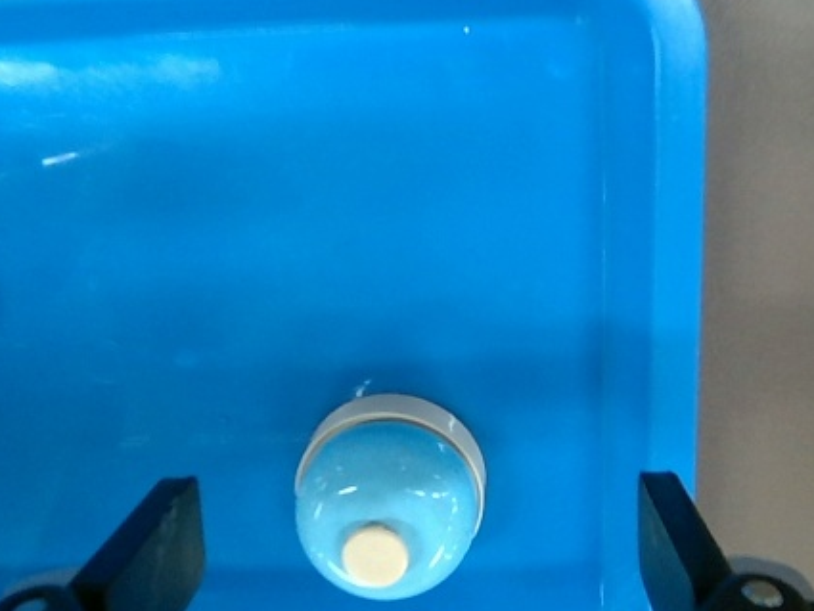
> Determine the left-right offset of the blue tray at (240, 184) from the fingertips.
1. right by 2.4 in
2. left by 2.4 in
2.
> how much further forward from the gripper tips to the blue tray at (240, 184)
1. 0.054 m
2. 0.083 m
2.
